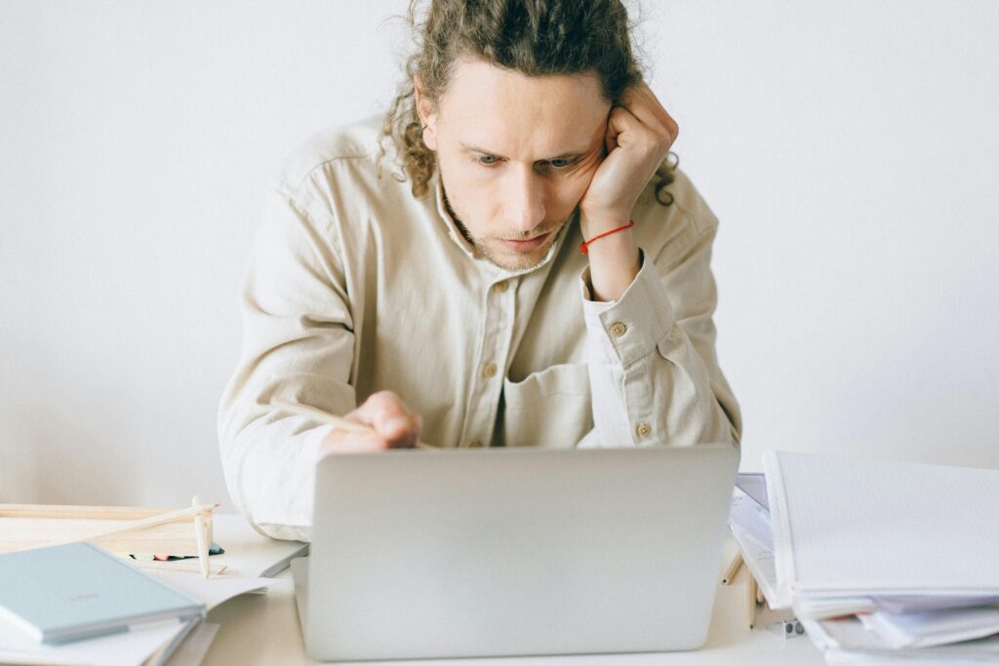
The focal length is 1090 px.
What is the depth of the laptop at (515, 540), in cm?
78.4
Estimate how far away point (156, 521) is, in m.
1.011
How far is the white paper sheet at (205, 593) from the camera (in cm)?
89.6
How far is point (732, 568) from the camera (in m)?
1.037
